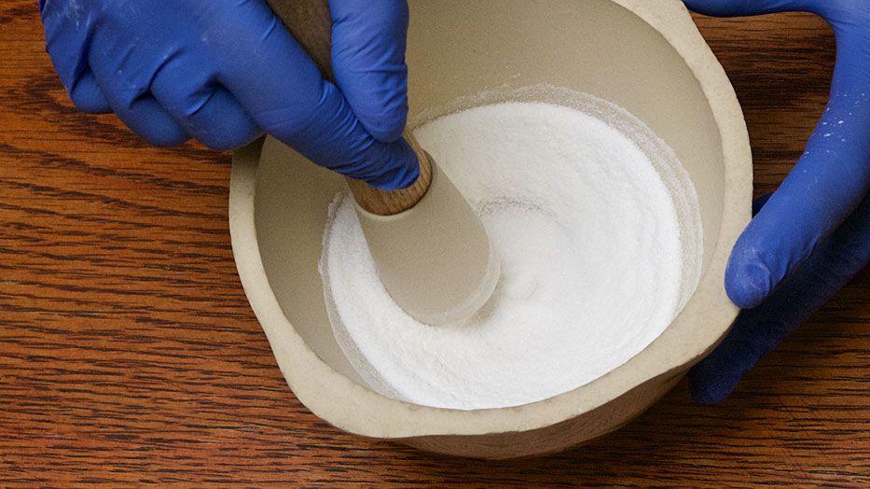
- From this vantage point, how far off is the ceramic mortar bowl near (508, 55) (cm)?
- 52.4 centimetres
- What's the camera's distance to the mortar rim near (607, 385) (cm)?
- 43.0 centimetres
